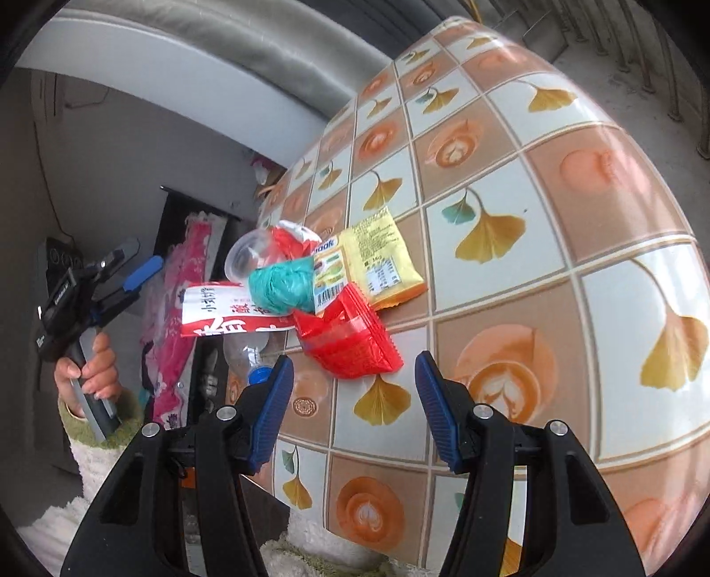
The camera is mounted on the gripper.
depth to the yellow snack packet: 20.9 centimeters
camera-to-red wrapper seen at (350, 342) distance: 18.2 centimeters
